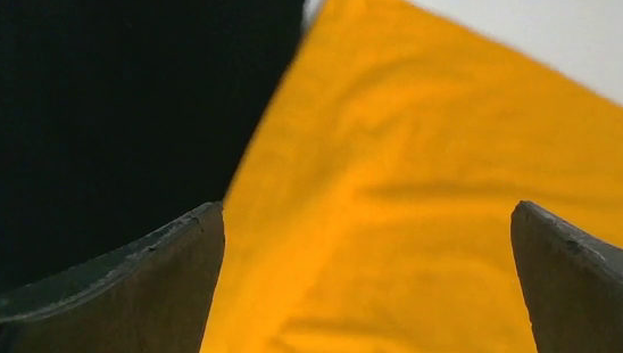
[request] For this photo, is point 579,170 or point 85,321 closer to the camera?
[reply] point 85,321
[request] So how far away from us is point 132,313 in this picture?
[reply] 9.9 centimeters
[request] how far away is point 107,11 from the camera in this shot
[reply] 32.4 centimeters
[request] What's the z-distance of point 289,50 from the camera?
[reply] 32.1 centimeters
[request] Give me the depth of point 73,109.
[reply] 31.7 centimeters
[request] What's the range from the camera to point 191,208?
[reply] 30.8 centimeters
